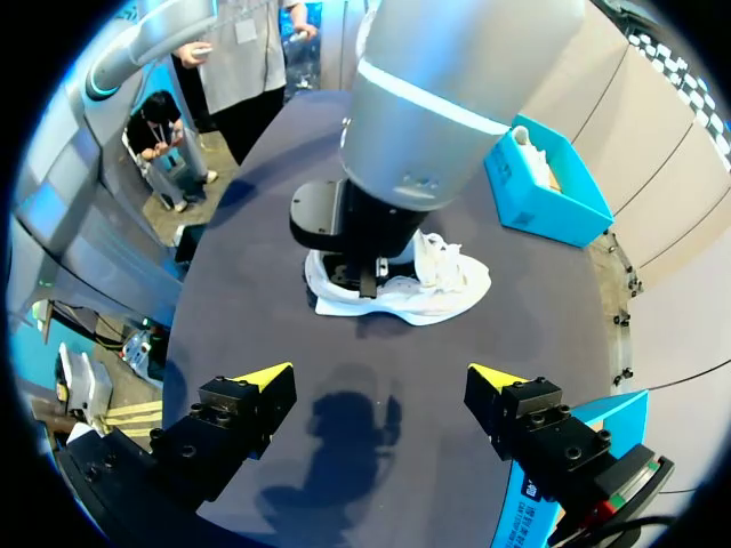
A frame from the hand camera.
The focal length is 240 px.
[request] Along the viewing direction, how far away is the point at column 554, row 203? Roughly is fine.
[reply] Approximately 38 centimeters.
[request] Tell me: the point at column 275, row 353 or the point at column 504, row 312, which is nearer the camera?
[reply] The point at column 275, row 353.
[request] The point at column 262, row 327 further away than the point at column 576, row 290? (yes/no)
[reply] No.
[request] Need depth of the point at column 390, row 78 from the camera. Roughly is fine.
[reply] Approximately 9 centimeters.
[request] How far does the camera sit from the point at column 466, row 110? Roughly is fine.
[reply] Approximately 9 centimeters.
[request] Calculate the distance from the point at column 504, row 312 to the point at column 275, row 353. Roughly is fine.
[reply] Approximately 40 centimeters.
